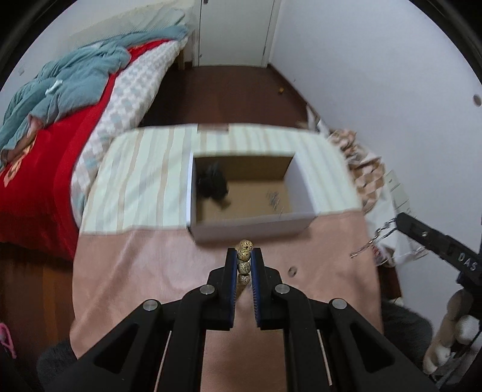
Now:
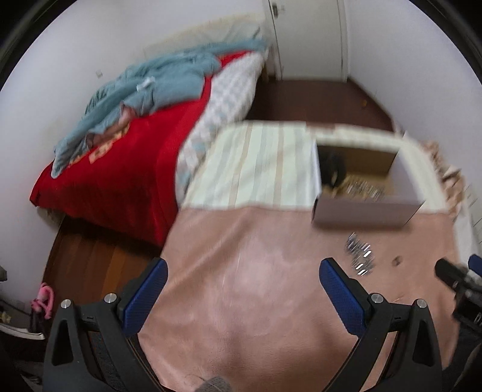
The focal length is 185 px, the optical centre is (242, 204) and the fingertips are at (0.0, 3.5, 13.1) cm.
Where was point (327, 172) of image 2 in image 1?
[208, 187]
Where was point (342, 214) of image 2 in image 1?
[222, 234]
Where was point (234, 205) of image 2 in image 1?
[121, 228]
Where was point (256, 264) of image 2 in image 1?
[147, 288]
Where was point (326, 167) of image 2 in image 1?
[206, 182]
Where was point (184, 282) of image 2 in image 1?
[93, 313]
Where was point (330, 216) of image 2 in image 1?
[211, 235]
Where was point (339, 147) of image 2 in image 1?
[222, 157]
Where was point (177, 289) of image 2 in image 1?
[90, 319]
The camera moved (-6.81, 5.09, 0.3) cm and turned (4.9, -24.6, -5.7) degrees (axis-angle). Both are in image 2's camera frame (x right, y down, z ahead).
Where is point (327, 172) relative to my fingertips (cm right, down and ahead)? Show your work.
Match in image 1: (208, 187)
Lens distortion: too large to triangulate
Depth ≈ 28.1 cm
Right of the camera ≈ 14.2 cm
Down from the camera ≈ -5.4 cm
Offset = (right, down, depth) - fingertips = (14.2, -5.4, 28.1) - (0.0, 3.5, 13.1) = (14.2, -8.9, 15.0) cm
Would closing now pinch that exact spot? no
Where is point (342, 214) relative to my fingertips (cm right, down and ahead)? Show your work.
Match in image 1: (222, 234)
Lens distortion: too large to triangulate
Depth ≈ 23.8 cm
Right of the camera ≈ 14.4 cm
Down from the camera ≈ 1.5 cm
Offset = (right, down, depth) - fingertips = (14.4, 1.5, 23.8) - (0.0, 3.5, 13.1) = (14.4, -2.0, 10.7) cm
Would closing now pinch that exact spot? no
